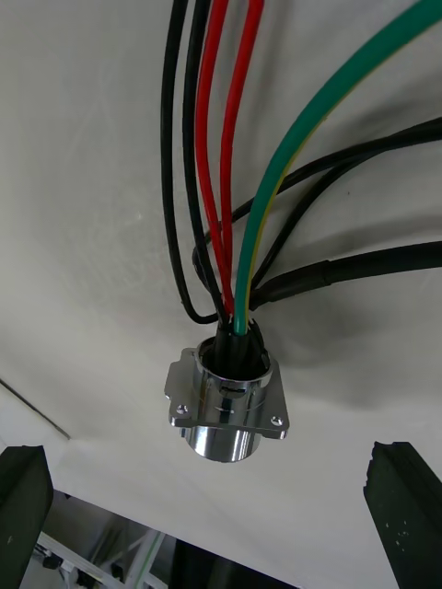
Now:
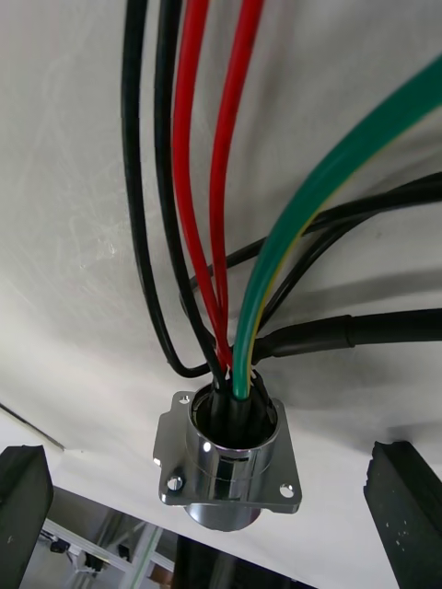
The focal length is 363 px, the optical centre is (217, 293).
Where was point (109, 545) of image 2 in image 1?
[102, 563]
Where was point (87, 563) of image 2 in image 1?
[78, 581]
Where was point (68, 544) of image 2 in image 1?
[61, 559]
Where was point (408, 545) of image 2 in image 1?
on the gripper
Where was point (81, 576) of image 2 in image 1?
out of view
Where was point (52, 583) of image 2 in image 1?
out of view
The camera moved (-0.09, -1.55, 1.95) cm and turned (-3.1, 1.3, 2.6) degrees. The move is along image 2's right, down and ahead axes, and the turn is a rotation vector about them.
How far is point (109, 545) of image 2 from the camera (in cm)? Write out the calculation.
In image 1: (102, 563)
Lens distortion: too large to triangulate
Depth: about 263.1 cm
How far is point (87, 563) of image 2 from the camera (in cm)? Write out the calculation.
In image 1: (78, 581)
Lens distortion: too large to triangulate
Depth: about 254.4 cm
